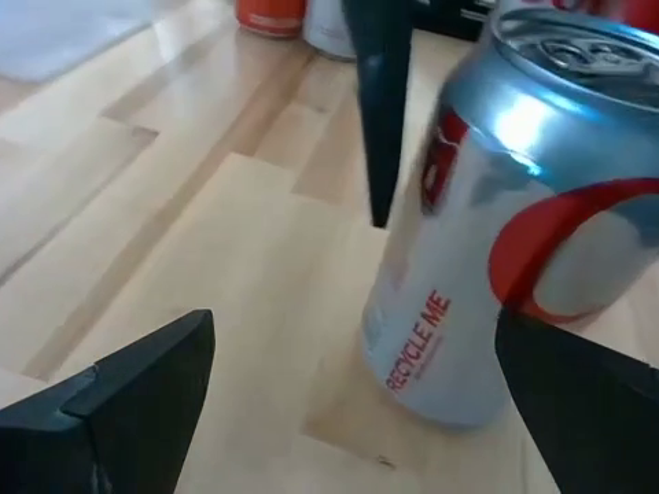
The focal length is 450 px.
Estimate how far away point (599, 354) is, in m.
0.079
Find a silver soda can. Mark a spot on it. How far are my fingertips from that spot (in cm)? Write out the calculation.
Where the fingertips would meet: pixel (358, 329), depth ≈ 11.0 cm
Silver soda can: pixel (574, 165), depth ≈ 8.5 cm
Ahead = object depth − fingertip depth = 8.5 − 11.0 = -2.5 cm
Right of the fingertips ≈ 4.0 cm
Down from the fingertips ≈ -3.6 cm
Distance = √(ahead² + right² + down²) = √((-2.5)² + 4.0² + (-3.6)²) = 5.9 cm
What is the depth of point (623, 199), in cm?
8.6
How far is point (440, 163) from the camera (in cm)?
10.5
